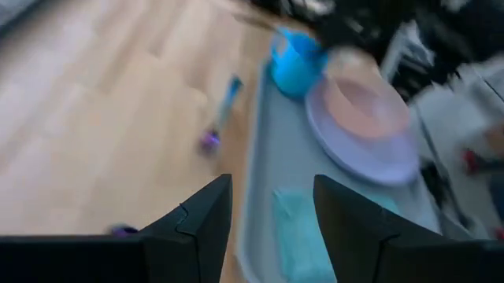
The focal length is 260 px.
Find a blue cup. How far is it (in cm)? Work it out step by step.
Location: (298, 66)
Edge pixels: (280, 90), (307, 36)
Apparent size = sqrt((307 - 280)^2 + (90 - 36)^2) = 60 px
Physical size ≈ 11.2 cm
Distance = focal length * physical size / apparent size = 260 * 11.2 / 60 = 48.5 cm
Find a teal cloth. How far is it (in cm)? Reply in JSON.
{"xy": [305, 262], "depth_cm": 32.7}
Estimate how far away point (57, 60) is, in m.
0.36
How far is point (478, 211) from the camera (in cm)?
56.5
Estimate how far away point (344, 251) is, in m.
0.08
